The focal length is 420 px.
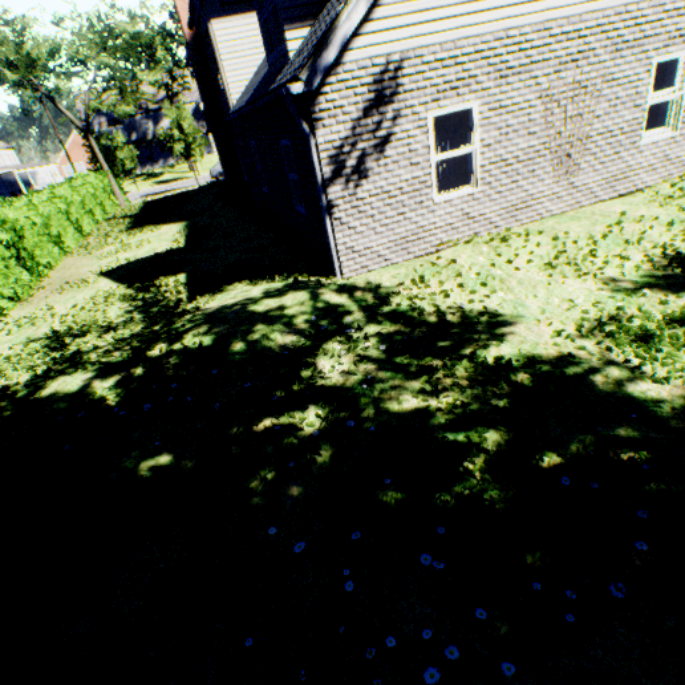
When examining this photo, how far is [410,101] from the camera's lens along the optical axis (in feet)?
24.8

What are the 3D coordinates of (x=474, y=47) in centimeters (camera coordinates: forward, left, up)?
(754, -228, 509)

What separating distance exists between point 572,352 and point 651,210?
17.9 ft

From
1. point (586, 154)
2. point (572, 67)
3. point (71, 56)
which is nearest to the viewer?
point (572, 67)

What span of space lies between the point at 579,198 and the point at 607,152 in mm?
1025

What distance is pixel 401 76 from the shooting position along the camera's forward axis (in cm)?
734

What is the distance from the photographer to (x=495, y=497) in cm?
358

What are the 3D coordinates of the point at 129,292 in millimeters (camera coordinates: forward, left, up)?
(11006, 5565, 1291)

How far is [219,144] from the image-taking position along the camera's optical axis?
758 inches

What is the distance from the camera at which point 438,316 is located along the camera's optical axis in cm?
642

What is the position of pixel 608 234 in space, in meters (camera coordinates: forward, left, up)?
(7.72, -4.73, 1.91)

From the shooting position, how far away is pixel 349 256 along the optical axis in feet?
27.3

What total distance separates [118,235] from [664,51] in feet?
64.4

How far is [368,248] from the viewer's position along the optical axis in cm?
839

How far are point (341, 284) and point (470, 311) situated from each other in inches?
89.7

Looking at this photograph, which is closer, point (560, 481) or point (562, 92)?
point (560, 481)

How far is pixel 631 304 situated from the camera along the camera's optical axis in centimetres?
588

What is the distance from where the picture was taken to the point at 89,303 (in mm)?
10720

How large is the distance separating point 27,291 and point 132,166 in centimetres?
4059

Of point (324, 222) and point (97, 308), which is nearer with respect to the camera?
point (324, 222)

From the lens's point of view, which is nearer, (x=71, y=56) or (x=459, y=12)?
(x=459, y=12)

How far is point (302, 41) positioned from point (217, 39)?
868 centimetres

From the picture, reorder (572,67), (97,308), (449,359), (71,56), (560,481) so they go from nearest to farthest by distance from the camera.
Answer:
(560,481), (449,359), (572,67), (97,308), (71,56)
